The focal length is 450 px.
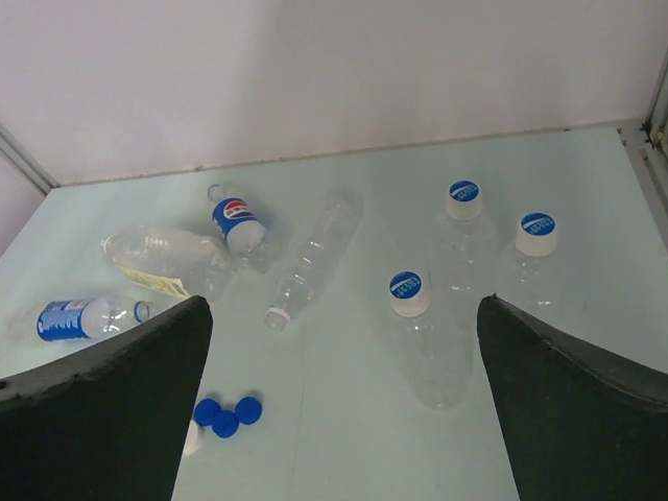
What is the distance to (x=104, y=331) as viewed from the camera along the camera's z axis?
64.1 centimetres

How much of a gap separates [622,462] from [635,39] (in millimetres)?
732

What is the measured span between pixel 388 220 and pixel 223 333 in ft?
0.943

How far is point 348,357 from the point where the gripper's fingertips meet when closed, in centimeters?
41.3

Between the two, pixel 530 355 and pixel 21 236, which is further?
pixel 21 236

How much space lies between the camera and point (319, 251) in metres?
0.647

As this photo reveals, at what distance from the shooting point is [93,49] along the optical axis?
0.739 m

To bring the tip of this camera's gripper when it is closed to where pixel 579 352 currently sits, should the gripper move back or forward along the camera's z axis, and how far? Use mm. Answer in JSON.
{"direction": "back", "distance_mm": 57}

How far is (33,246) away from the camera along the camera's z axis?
86.2 centimetres

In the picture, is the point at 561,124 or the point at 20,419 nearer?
the point at 20,419

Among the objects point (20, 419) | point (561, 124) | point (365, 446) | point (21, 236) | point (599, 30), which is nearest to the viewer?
point (20, 419)

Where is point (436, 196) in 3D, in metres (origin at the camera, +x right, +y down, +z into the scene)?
(0.157, -0.082, 0.684)

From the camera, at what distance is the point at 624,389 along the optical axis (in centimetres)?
7.1

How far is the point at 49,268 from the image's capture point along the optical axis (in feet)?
2.642

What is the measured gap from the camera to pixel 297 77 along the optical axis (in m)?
0.727

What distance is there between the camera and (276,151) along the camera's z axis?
0.848 metres

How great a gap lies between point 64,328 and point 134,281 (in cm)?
11.3

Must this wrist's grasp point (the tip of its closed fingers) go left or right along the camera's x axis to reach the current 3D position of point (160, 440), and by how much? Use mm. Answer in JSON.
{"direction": "left", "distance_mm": 45}

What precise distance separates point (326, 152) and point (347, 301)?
0.339m

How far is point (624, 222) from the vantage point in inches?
22.50

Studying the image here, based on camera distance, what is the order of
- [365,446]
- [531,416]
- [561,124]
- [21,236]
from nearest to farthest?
[531,416] → [365,446] → [561,124] → [21,236]

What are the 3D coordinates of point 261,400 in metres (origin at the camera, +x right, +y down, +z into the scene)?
(-0.087, 0.180, 0.540)

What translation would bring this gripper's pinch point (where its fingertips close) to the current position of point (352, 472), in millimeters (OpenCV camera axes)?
(16, 211, 313)

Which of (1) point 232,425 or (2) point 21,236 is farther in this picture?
(2) point 21,236

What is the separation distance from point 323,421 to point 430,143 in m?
0.494

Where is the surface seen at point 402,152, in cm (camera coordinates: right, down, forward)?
(11.8, -16.8, 77.1)

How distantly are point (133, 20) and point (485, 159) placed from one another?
0.590 m
